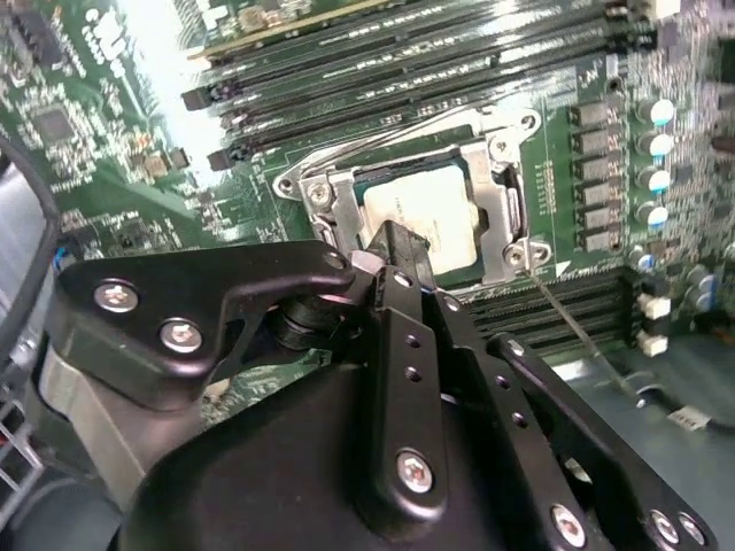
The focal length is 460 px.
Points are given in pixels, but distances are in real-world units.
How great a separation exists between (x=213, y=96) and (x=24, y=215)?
0.11 m

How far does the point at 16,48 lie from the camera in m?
0.15

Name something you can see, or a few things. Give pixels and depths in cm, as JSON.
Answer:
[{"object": "cpu", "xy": [427, 211], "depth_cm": 17.7}]

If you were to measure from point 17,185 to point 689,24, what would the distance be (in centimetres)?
26.7

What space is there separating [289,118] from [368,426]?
4.97 inches

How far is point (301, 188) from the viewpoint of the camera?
17.5cm

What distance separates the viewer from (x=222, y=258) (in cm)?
9.6

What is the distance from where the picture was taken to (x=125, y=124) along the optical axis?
0.549 feet

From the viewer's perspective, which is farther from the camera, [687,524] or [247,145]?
[247,145]

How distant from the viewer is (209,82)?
0.16 meters

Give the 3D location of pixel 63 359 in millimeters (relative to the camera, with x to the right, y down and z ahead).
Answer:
(-47, 14, 70)

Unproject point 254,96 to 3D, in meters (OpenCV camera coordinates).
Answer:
(-0.040, -0.062, 0.161)

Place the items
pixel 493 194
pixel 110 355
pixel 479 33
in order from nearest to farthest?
pixel 110 355 < pixel 479 33 < pixel 493 194

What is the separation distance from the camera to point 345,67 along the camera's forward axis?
0.517 ft

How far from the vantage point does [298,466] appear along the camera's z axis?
0.214 ft

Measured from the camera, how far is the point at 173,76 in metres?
0.16

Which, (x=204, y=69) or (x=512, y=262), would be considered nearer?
(x=204, y=69)

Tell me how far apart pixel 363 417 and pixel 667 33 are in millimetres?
152
